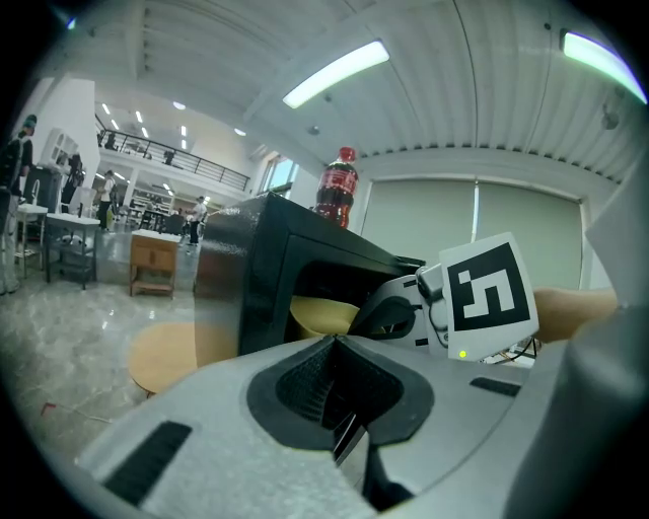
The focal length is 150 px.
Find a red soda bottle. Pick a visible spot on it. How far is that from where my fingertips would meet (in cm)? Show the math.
Where the fingertips would meet: at (338, 329), depth ≈ 11.0 cm
Red soda bottle: at (339, 187), depth ≈ 21.6 cm
Ahead = object depth - fingertip depth = 21.6 - 11.0 = 10.6 cm
Right of the fingertips ≈ 0.8 cm
Down from the fingertips ≈ -16.1 cm
Total distance = √(ahead² + right² + down²) = √(10.6² + 0.8² + (-16.1)²) = 19.3 cm
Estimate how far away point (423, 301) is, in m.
0.146
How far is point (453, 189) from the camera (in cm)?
171.2
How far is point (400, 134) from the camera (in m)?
1.667
